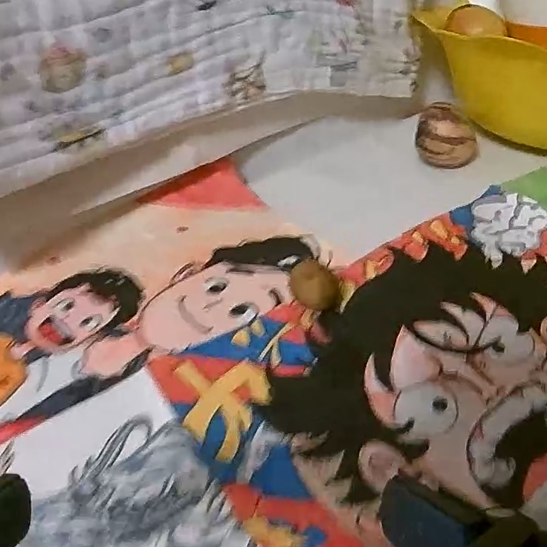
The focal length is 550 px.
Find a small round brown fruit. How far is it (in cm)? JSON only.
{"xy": [314, 285], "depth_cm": 27.4}
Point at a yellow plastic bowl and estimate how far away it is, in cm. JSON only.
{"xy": [525, 94], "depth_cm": 31.2}
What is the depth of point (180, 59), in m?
0.326
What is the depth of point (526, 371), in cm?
22.1
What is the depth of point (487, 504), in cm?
18.5
